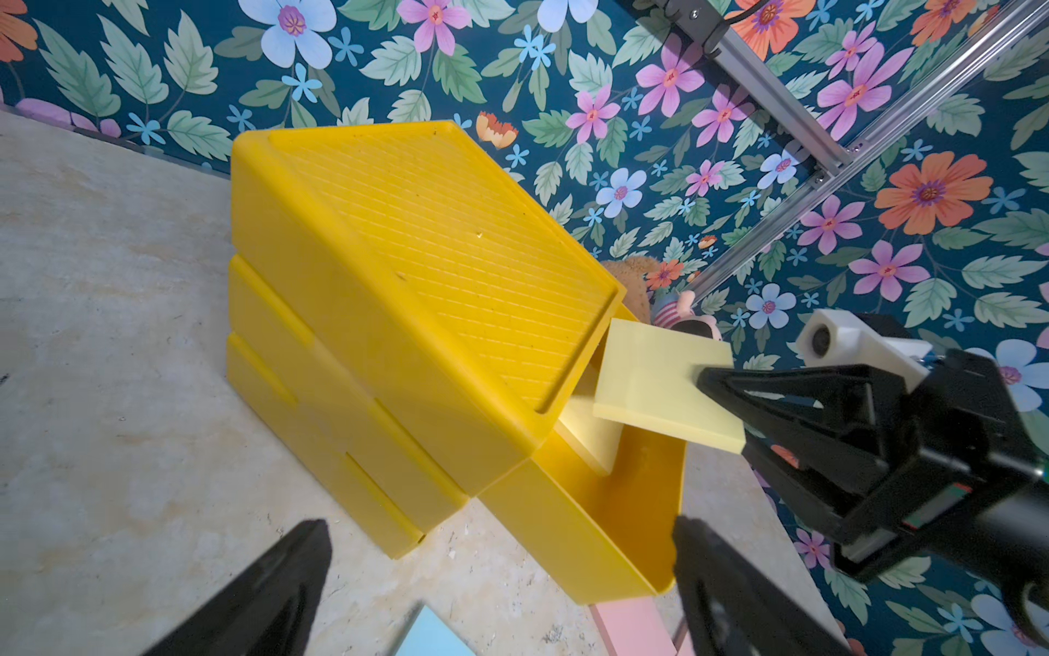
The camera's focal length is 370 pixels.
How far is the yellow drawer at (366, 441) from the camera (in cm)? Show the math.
Physical size ≈ 18.7 cm
Edges: (229, 297), (442, 521)
Size in the image = sqrt((442 - 229)^2 + (521 - 297)^2) = 309 px
Depth = focal length * physical size / size in the image = 370 * 18.7 / 309 = 22.4 cm
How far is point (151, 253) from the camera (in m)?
0.349
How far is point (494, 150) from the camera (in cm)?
53.2
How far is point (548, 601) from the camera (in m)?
0.353
